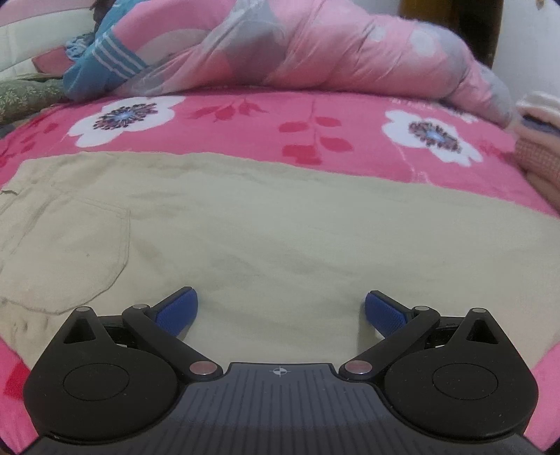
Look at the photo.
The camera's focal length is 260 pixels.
the spot at pixel (265, 284) range from camera (centimetres): 15.3
the spot at pixel (131, 369) vs the spot at pixel (348, 306) nearer camera: spot at pixel (131, 369)
straight-line distance the spot at pixel (151, 264) to the spot at pixel (131, 369) (centimetres): 11.4
the spot at pixel (204, 264) depth from viewpoint (centimetres): 16.0
camera depth of the spot at pixel (151, 264) (centimetres): 15.8
